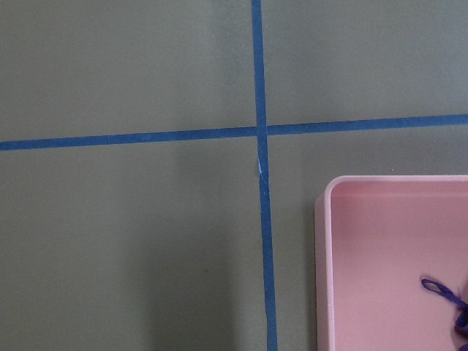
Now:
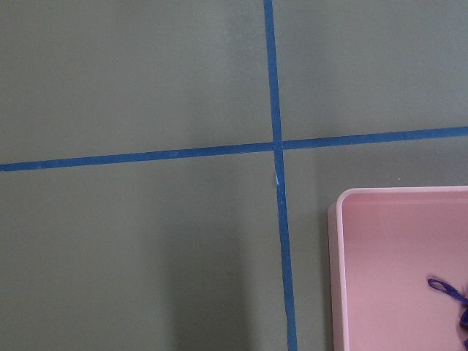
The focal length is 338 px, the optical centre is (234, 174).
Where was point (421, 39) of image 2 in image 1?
[420, 18]
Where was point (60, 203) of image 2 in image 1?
[18, 190]
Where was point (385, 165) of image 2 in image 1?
[378, 154]
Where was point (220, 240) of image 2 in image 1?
[196, 234]
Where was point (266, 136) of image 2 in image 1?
[249, 120]
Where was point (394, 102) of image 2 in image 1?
[389, 86]
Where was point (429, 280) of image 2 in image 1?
[423, 280]
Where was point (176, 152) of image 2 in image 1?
[149, 135]
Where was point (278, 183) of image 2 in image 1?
[261, 171]
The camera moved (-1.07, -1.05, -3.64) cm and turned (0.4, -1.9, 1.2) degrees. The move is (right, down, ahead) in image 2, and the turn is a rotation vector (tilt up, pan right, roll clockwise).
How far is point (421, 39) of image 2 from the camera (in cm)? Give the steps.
In image 1: (420, 18)
Lens distortion: small
Corrected for the turn = (420, 18) rotated by (-0.4, 1.9, -1.2) degrees = (431, 14)
Shift in y = 14 - 39 = -25 px
Pixels from centre = 14 - 174 = -160 px
Depth = (focal length × move down - pixels from centre × move ahead) / shift = (338 × (-1.05) - (-160) × (-3.64)) / (-25) = (-354.9 - 582.4) / (-25) = -937.3 / (-25) = 37.5 cm
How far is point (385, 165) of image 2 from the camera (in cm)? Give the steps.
In image 1: (378, 154)
Lens distortion: small
Corrected for the turn = (378, 154) rotated by (-0.4, 1.9, -1.2) degrees = (391, 153)
Shift in y = 153 - 165 = -12 px
Pixels from centre = 153 - 174 = -21 px
Depth = (focal length × move down - pixels from centre × move ahead) / shift = (338 × (-1.05) - (-21) × (-3.64)) / (-12) = (-354.9 - 76.44) / (-12) = -431.34 / (-12) = 35.9 cm
